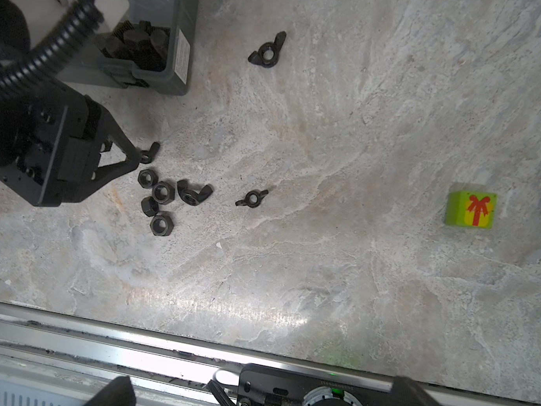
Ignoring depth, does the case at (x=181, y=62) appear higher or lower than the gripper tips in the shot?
Higher.
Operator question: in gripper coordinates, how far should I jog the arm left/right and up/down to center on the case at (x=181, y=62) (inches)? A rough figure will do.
3 in to the left; 5 in up.
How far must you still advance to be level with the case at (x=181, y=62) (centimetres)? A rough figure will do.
23 cm.
